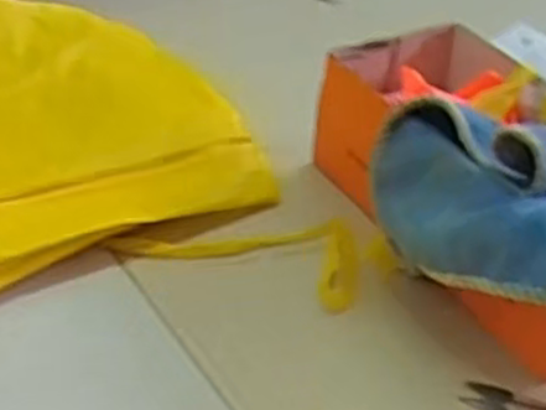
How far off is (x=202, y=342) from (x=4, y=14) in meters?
0.443

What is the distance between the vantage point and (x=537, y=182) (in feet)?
2.043

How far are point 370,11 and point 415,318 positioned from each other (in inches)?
21.75

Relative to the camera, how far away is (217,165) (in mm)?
791

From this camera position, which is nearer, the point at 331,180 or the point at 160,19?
the point at 331,180

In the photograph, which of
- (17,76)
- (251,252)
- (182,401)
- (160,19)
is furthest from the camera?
(160,19)

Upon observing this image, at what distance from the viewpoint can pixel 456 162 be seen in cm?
66.3

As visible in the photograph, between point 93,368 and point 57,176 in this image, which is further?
point 57,176

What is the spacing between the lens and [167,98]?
2.824ft

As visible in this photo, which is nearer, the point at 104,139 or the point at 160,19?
the point at 104,139

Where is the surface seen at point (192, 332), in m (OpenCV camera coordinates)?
(-0.058, 0.093, 0.679)

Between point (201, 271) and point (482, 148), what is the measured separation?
0.235 metres

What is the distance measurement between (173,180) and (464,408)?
0.300 meters

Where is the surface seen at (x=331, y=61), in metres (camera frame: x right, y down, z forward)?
(0.049, -0.122, 0.785)

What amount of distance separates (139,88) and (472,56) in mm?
311

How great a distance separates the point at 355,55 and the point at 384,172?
0.518 ft

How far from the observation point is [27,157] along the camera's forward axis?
77.4 centimetres

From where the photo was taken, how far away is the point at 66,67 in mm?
894

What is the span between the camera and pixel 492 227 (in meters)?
0.607

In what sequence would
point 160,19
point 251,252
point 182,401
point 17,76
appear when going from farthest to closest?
1. point 160,19
2. point 17,76
3. point 251,252
4. point 182,401

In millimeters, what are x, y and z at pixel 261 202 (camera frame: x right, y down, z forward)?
(-9, -2, 782)

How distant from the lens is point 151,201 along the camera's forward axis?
29.66 inches

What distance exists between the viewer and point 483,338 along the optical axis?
0.683 meters
